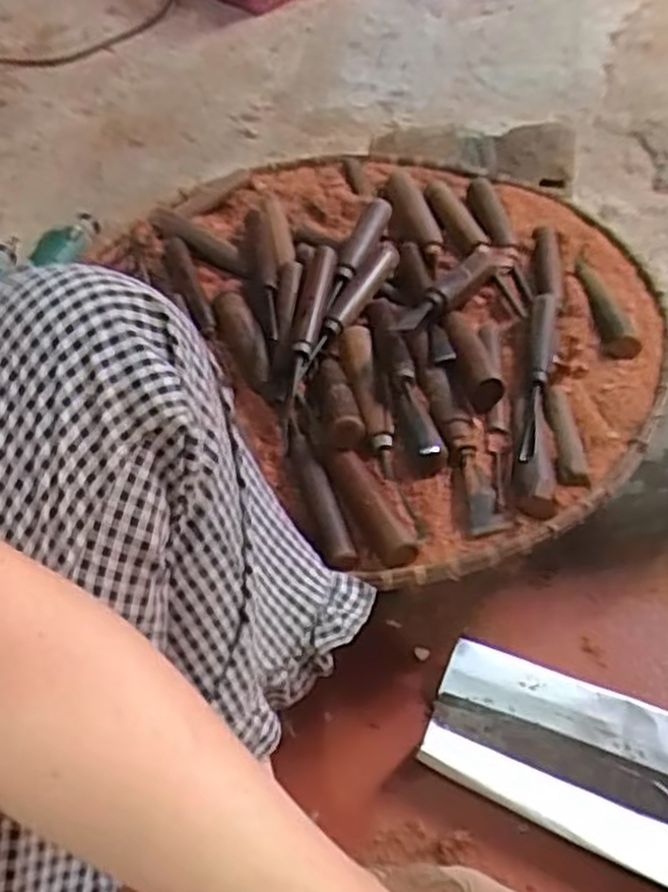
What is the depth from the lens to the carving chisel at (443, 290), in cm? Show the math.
Edges: (401, 332), (497, 253)
Real span across the view ≈ 10.2 cm
Span in pixels = √((497 - 401)² + (332 - 253)²) = 124 px
Focal length ≈ 810 px
Depth = focal length · real span / span in pixels = 810 · 10.2 / 124 = 66.6 cm
